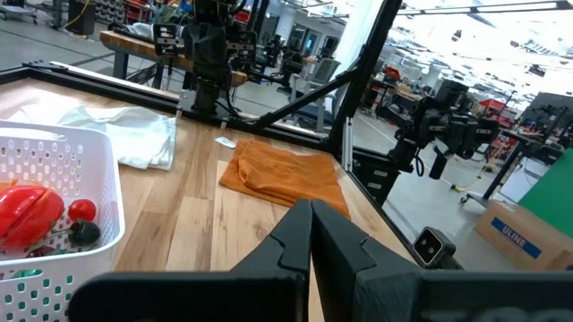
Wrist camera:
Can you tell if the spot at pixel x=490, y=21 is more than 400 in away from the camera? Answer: No
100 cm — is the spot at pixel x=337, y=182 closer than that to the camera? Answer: Yes
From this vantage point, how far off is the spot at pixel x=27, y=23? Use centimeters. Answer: Approximately 419.5 cm.
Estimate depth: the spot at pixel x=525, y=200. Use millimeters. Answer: The spot at pixel x=525, y=200 sits about 3142 mm away.
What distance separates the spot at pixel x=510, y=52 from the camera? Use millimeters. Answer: About 4117 mm from the camera.
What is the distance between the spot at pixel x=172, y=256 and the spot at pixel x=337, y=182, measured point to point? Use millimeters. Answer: Close to 390 mm.
